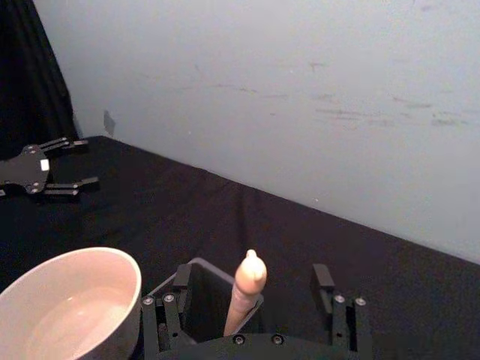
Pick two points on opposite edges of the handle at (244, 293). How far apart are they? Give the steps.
True size ≈ 1.5 cm
Edges: (232, 291), (258, 296)
Size in the image = √((258 − 232)² + (296 − 291)²) = 26 px
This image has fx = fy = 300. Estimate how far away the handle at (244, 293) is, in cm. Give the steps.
Depth = focal length × true size / size in the image = 300 × 1.5 / 26 = 17.3 cm
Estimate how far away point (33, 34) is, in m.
0.80
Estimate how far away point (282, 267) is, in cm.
36.7
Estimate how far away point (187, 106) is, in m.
0.58
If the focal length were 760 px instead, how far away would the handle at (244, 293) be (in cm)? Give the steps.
Depth = focal length × true size / size in the image = 760 × 1.5 / 26 = 43.8 cm
